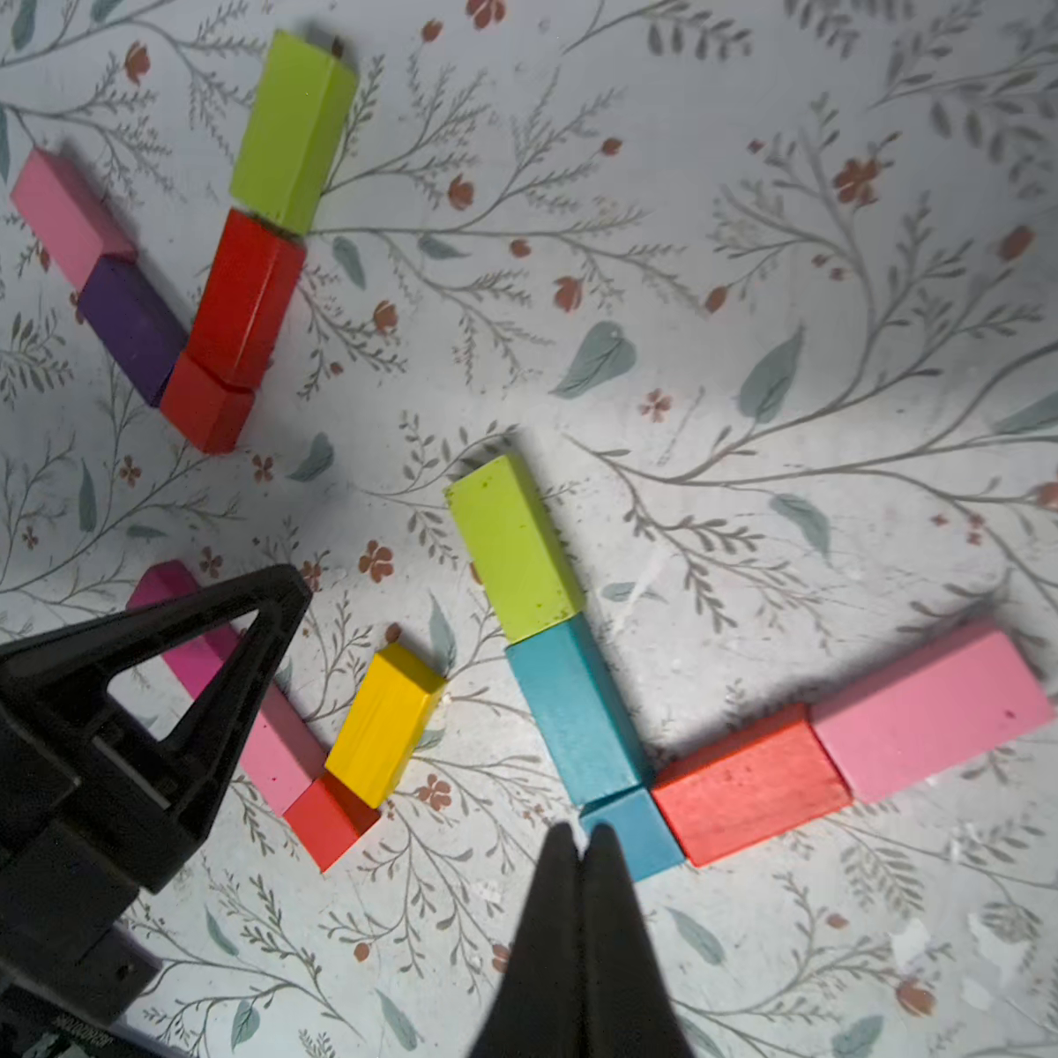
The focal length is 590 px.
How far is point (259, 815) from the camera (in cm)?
28.9
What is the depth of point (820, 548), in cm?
19.6
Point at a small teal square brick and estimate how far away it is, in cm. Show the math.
Position in the image: (651, 850)
Opposite edges: (610, 798), (651, 874)
Apparent size = √((651 - 610)² + (874 - 798)²) = 86 px
Real size ≈ 2.9 cm
Depth = focal length × real size / apparent size = 590 × 2.9 / 86 = 19.9 cm
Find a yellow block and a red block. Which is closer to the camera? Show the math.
Yellow block: pixel (398, 692), depth ≈ 23.9 cm
Red block: pixel (757, 784), depth ≈ 19.6 cm
Depths: 19.6 < 23.9
Closer to the camera: red block
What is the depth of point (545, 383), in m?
0.220
